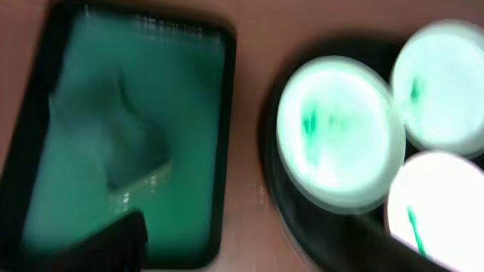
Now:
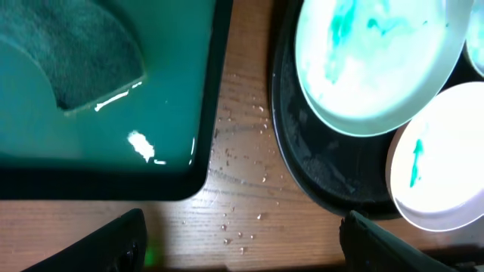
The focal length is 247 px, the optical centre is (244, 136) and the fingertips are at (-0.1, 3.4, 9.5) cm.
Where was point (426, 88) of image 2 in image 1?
[392, 163]
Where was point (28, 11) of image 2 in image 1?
[103, 130]
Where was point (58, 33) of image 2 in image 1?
[119, 140]
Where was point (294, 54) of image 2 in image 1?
[279, 145]
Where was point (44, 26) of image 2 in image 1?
[111, 136]
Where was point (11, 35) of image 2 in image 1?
[89, 146]
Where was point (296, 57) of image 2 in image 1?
[281, 147]
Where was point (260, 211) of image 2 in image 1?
out of view
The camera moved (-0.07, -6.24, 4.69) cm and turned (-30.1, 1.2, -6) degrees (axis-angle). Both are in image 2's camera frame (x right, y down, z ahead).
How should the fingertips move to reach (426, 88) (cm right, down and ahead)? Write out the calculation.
In image 1: (392, 163)
Lens distortion: small
With the camera's turn undone = (392, 163) rotated by (30.1, -1.2, 6) degrees = (398, 45)
Disparity in y = 45 − 88 = -43 px
Pixels from centre = 45 − 136 = -91 px
Depth = (focal length × move down − pixels from centre × move ahead) ÷ disparity = (247 × (-6.24) − (-91) × 4.69) ÷ (-43) = (-1541.28 − (-426.79)) ÷ (-43) = -1114.49 ÷ (-43) = 25.9 cm
Right of the camera ≈ 19.5 cm
Down from the camera ≈ -5.0 cm
Offset = (right, down, depth) − fingertips = (19.5, -5.0, 25.9) − (-0.1, 3.4, 9.5) = (19.6, -8.4, 16.4) cm
Between the fingers? no
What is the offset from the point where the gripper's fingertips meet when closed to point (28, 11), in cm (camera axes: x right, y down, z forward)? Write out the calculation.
In image 1: (103, 130)
Lens distortion: small
With the camera's turn undone = (103, 130) rotated by (30.1, -1.2, 6) degrees = (77, -36)
Disparity in x = 77 − 28 = 49 px
Pixels from centre = 77 − 244 = -167 px
Depth = (focal length × move right − pixels from centre × move ahead) ÷ disparity = (247 × (-0.07) − (-167) × 4.69) ÷ 49 = (-17.29 − (-783.23)) ÷ 49 = 765.94 ÷ 49 = 15.6 cm
Right of the camera ≈ -13.8 cm
Down from the camera ≈ -8.0 cm
Offset = (right, down, depth) − fingertips = (-13.8, -8.0, 15.6) − (-0.1, 3.4, 9.5) = (-13.7, -11.4, 6.1) cm
Between the fingers? no
